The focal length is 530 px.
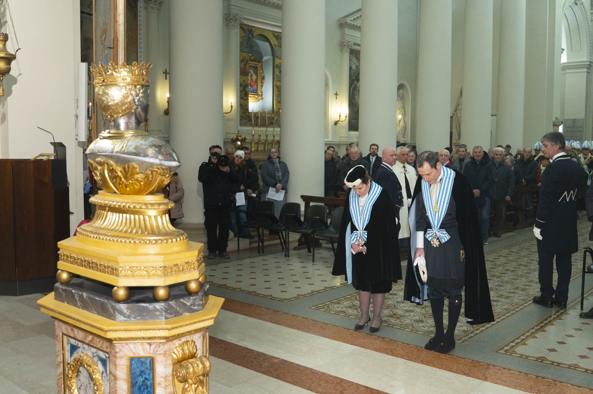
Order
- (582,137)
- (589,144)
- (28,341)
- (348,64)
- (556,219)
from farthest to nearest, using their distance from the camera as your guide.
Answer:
(582,137)
(348,64)
(589,144)
(556,219)
(28,341)

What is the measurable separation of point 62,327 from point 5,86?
5896 mm

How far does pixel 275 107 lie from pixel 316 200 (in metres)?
9.22

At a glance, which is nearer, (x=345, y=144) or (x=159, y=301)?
(x=159, y=301)

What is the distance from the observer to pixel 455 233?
4.68 m

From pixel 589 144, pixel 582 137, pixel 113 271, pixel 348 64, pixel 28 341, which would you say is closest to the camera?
pixel 113 271

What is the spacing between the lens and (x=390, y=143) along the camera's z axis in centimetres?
1248

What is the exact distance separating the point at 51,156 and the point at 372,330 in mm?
4572

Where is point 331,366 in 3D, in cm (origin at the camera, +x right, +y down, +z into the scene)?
(28, 139, 438)

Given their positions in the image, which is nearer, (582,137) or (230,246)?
(230,246)

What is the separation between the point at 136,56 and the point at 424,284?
1266 cm

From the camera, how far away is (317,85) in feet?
36.0

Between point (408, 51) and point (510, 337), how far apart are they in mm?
20329

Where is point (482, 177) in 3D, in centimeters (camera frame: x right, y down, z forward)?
(371, -38, 1062)

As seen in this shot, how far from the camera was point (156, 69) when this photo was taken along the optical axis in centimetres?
1516

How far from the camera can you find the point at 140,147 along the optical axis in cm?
176

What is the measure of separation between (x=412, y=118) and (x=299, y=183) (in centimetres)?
1432

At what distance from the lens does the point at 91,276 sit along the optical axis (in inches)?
69.2

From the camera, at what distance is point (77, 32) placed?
737cm

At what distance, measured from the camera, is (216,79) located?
33.7 ft

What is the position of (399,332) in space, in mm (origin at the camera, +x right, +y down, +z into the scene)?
(1031, 1361, 5359)

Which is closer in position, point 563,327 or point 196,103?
point 563,327

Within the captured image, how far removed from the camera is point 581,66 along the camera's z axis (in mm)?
29203
